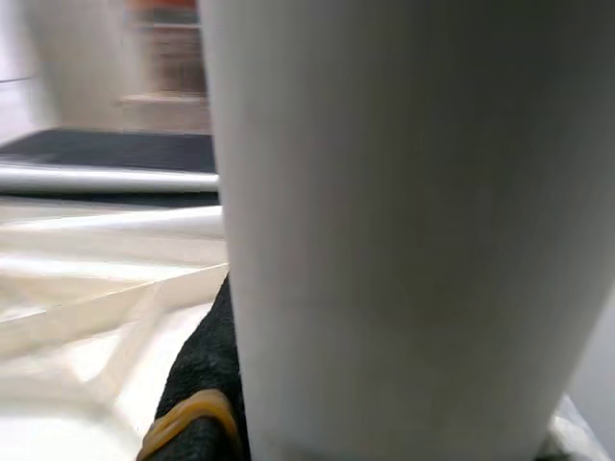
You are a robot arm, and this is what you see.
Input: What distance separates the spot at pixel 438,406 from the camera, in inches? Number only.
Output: 2.4
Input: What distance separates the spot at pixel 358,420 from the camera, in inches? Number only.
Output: 2.5
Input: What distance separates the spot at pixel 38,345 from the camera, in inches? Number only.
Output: 10.0
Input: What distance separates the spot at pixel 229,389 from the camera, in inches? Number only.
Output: 2.6
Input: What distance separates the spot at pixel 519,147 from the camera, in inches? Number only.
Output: 1.7
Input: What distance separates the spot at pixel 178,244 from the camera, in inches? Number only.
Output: 13.1
